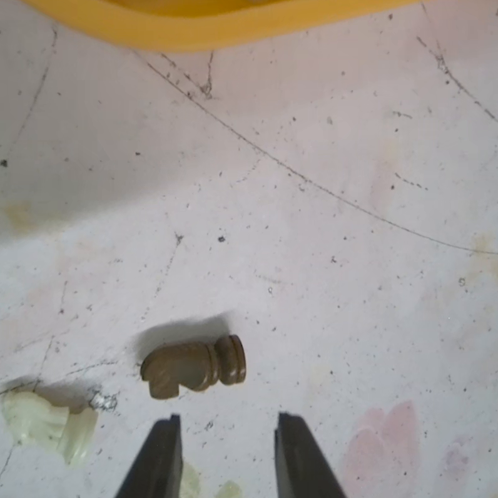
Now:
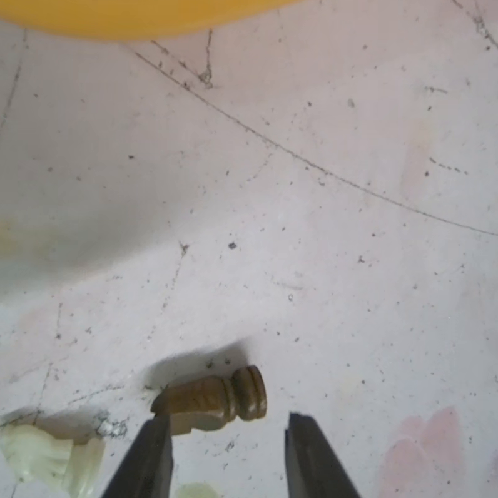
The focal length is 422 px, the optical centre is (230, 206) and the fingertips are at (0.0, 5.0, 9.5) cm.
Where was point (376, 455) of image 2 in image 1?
[341, 443]
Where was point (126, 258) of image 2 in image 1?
[127, 244]
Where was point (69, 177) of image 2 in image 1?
[82, 168]
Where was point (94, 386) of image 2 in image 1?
[90, 360]
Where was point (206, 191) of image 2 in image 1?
[201, 188]
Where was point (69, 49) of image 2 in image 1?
[91, 55]
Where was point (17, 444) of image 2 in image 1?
[18, 408]
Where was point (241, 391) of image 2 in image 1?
[223, 357]
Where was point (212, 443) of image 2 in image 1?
[193, 421]
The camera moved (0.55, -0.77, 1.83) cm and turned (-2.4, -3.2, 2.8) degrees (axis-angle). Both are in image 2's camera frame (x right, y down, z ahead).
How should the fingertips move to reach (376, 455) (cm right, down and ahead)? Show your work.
Match in image 1: (341, 443)
Lens distortion: small
Without the rotation = (341, 443) rotated by (2.4, 3.2, -2.8) degrees = (375, 418)
Parallax in y = 418 - 455 = -37 px
Pixels from centre = 418 - 206 = 212 px
Depth = (focal length * move down - pixels from centre * move ahead) / parallax = (422 * (-0.77) - 212 * 1.83) / (-37) = (-324.94 - 387.96) / (-37) = -712.9 / (-37) = 19.3 cm
Right of the camera: about 6.7 cm
Down from the camera: about 10.7 cm
From the fingertips = (right, down, depth) - fingertips = (6.7, 10.7, 19.3) - (0.0, 5.0, 9.5) = (6.7, 5.7, 9.8) cm
Between the fingers? no
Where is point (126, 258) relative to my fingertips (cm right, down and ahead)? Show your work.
Match in image 1: (127, 244)
Lens distortion: small
Without the rotation = (127, 244) rotated by (2.4, 3.2, -2.8) degrees = (153, 230)
Parallax in y = 230 - 258 = -28 px
Pixels from centre = 230 - 206 = 24 px
Depth = (focal length * move down - pixels from centre * move ahead) / parallax = (422 * (-0.77) - 24 * 1.83) / (-28) = (-324.94 - 43.92) / (-28) = -368.86 / (-28) = 13.2 cm
Right of the camera = (x - centre x) * depth / focal length = (126 - 230) * 13.2 / 422 = -3.3 cm
Down from the camera = (y - centre y) * depth / focal length = (258 - 206) * 13.2 / 422 = 1.6 cm
From the fingertips = (right, down, depth) - fingertips = (-3.3, 1.6, 13.2) - (0.0, 5.0, 9.5) = (-3.3, -3.4, 3.7) cm
Between the fingers? no
